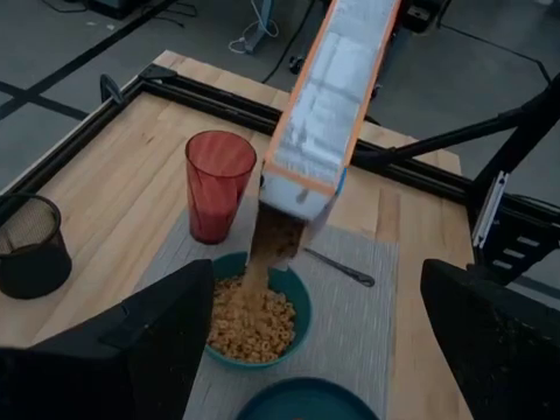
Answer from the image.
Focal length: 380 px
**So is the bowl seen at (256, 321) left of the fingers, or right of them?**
left

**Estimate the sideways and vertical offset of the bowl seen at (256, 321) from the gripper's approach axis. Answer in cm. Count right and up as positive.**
-5.4, -22.6

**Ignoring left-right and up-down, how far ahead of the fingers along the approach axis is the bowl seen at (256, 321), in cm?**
29.3

